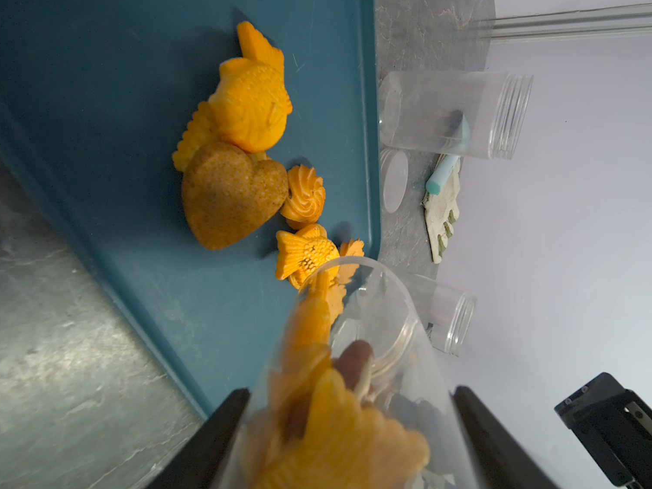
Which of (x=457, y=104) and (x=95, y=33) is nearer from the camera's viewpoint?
(x=95, y=33)

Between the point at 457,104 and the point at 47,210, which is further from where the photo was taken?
the point at 457,104

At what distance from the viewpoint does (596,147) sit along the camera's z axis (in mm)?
583

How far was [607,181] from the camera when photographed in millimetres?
580

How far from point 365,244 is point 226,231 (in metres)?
0.189

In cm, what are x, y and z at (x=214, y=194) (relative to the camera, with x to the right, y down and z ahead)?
(-4.7, -2.0, 12.7)

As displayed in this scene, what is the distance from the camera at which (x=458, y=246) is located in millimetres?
759

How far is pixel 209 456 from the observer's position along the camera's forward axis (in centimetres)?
7.0

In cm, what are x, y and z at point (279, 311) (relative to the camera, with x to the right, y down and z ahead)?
(-3.3, 4.5, 21.4)

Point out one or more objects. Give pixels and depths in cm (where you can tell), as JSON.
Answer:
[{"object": "clear plastic jar", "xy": [375, 325]}, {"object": "teal tray", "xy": [104, 96], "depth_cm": 10.6}]

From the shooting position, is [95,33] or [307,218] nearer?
[95,33]

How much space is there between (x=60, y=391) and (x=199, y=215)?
81mm

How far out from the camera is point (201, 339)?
0.541 feet

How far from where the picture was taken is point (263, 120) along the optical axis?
0.435ft

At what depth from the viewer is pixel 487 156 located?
239 mm

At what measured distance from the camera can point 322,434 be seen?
6.1cm

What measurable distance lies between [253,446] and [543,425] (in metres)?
0.919

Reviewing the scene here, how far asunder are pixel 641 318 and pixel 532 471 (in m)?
0.814
